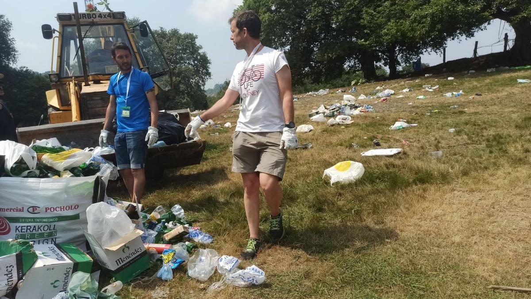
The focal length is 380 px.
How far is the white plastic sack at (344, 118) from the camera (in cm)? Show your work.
Opposite edges: (335, 118), (351, 118)
Physical size: about 35.4 cm
Apparent size = 351 - 335 = 16 px
Distance from the camera = focal length * physical size / apparent size = 380 * 35.4 / 16 = 840.8 cm
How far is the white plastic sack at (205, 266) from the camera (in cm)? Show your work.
Opposite edges: (202, 248), (202, 281)
Physical size: about 22.3 cm
Apparent size = 281 - 248 = 33 px
Distance from the camera = focal length * physical size / apparent size = 380 * 22.3 / 33 = 256.8 cm
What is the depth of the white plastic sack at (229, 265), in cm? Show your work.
Opposite edges: (217, 264), (239, 264)
Physical size: about 14.6 cm
Apparent size = 239 - 217 = 22 px
Distance from the camera = focal length * physical size / apparent size = 380 * 14.6 / 22 = 252.2 cm
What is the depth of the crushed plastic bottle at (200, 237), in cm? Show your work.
Opposite edges: (189, 231), (212, 242)
Physical size: about 21.4 cm
Apparent size = sqrt((212 - 189)^2 + (242 - 231)^2) = 25 px
Distance from the camera = focal length * physical size / apparent size = 380 * 21.4 / 25 = 325.3 cm
